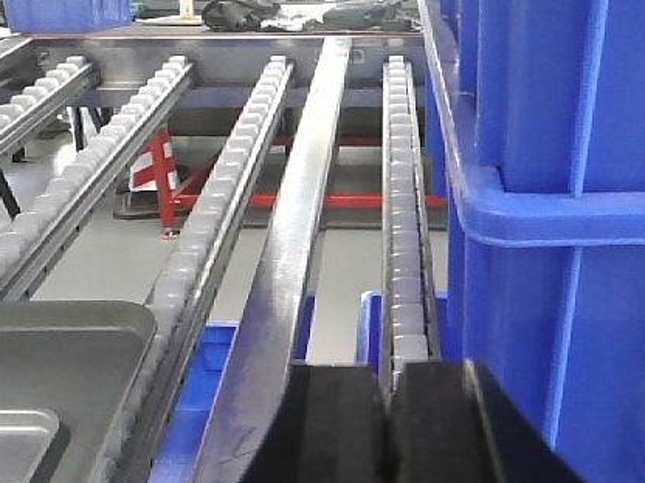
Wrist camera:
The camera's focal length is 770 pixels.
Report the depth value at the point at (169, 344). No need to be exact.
~48cm.
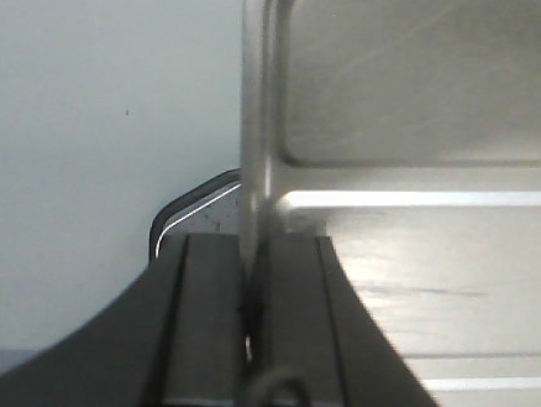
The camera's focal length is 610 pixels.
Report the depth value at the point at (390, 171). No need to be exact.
~13cm.
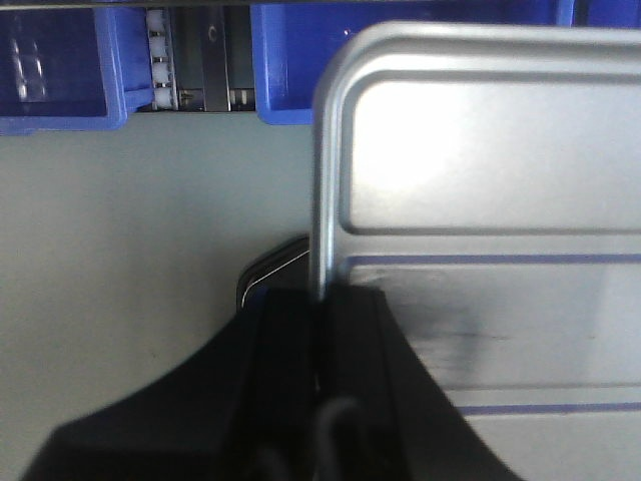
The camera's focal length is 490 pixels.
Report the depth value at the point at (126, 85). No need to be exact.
~71cm.
